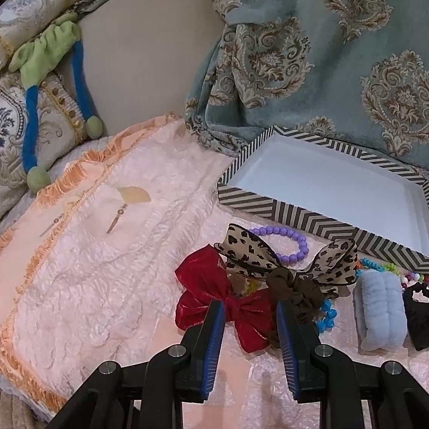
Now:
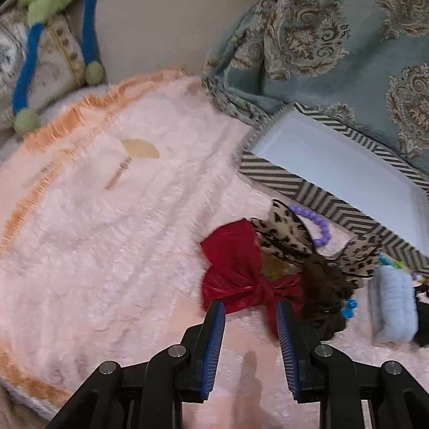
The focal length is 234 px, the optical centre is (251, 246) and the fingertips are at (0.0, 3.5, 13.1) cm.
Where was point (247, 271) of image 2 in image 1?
[216, 291]
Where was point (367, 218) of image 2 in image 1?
[344, 226]
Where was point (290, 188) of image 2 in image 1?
[266, 210]
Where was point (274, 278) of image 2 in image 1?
[245, 295]
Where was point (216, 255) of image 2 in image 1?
[187, 279]
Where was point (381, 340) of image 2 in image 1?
[367, 348]
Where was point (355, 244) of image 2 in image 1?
[327, 253]
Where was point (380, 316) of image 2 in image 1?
[364, 323]
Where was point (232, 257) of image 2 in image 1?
[200, 280]
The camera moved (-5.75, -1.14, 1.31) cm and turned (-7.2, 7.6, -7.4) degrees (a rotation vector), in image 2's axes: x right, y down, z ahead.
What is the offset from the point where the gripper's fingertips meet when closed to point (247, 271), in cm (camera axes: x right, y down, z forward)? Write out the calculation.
In image 1: (216, 291)
Lens distortion: small
Corrected for the turn = (216, 291) rotated by (7.2, -7.6, 7.4) degrees = (181, 255)
Parallax in x = 181 - 247 = -66 px
Pixels from centre = 181 - 251 = -70 px
Depth = (focal length * move right - pixels from centre * move ahead) / parallax = (234 * (-5.75) - (-70) * 1.31) / (-66) = (-1345.5 - (-91.7)) / (-66) = -1253.8 / (-66) = 19.0 cm
Right of the camera = (x - centre x) * depth / focal length = (247 - 251) * 19.0 / 234 = -0.3 cm
Down from the camera = (y - centre y) * depth / focal length = (271 - 246) * 19.0 / 234 = 2.0 cm
From the fingertips = (right, down, depth) - fingertips = (-0.3, 2.0, 19.0) - (0.0, 3.5, 13.1) = (-0.3, -1.5, 5.9) cm
Between the fingers? no
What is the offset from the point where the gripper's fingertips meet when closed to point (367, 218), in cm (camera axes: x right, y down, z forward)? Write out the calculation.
In image 1: (344, 226)
Lens distortion: too large to triangulate
Depth by eye: about 24.5 cm
Right of the camera: about 13.3 cm
Down from the camera: about -3.3 cm
From the fingertips = (right, down, depth) - fingertips = (13.3, -3.3, 24.5) - (0.0, 3.5, 13.1) = (13.3, -6.8, 11.4) cm
Between the fingers? no
